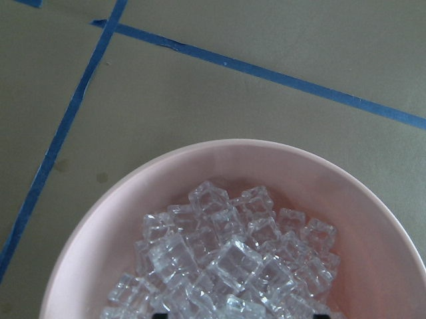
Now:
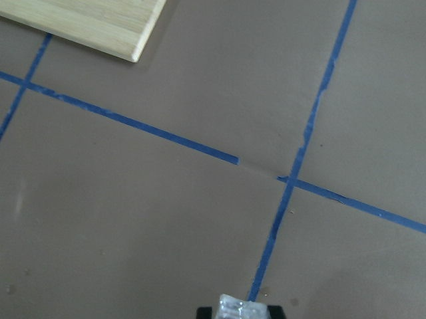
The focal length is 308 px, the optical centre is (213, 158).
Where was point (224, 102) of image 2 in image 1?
out of view
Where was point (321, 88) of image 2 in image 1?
out of view
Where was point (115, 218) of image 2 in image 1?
out of view
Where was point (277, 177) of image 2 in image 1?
[91, 22]
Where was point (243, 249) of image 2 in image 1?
[36, 113]
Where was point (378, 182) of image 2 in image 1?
[224, 24]
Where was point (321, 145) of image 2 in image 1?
out of view
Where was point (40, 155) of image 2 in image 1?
out of view
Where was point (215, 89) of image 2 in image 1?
out of view
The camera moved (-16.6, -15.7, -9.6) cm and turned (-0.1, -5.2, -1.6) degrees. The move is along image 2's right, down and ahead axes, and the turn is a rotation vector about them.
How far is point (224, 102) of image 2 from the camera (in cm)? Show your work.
Match in image 1: out of view, so can't triangulate
Depth by eye ~ 41.8 cm
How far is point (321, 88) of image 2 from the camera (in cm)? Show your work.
Match in image 1: out of view, so can't triangulate
Depth by eye ~ 41.4 cm
